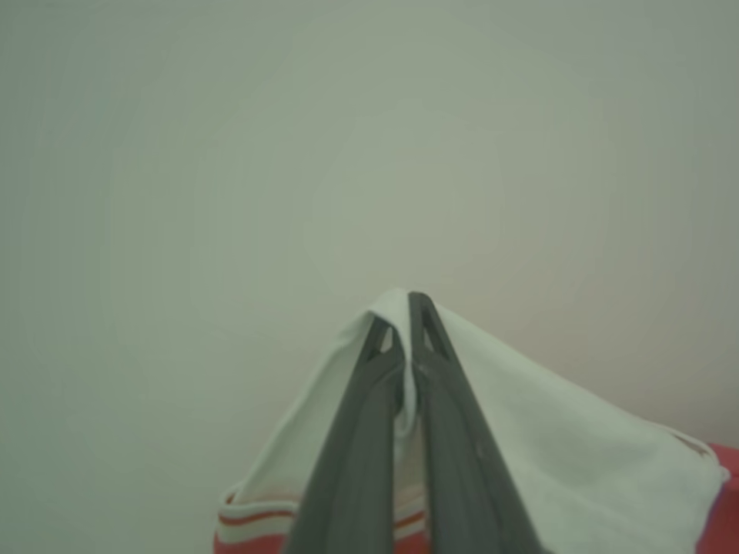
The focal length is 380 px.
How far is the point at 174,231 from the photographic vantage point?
0.272 metres

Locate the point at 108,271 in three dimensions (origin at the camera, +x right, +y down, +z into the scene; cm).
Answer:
(-18.4, -0.3, 27.0)

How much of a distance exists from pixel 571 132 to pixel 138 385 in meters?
0.394

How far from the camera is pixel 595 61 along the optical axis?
0.952 ft

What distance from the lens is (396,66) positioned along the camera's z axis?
0.911ft

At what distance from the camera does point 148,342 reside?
11.00 inches

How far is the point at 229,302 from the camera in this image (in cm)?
28.4

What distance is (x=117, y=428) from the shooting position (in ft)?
0.916

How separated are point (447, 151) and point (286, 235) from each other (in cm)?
14.0

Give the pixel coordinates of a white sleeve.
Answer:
[575, 447]

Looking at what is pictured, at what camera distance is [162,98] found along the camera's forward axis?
260 mm

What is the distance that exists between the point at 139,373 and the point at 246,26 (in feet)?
0.848

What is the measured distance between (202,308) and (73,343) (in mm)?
91

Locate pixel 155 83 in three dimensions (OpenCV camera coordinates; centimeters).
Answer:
(-14.2, -13.0, 25.8)

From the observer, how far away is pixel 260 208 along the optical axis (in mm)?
277
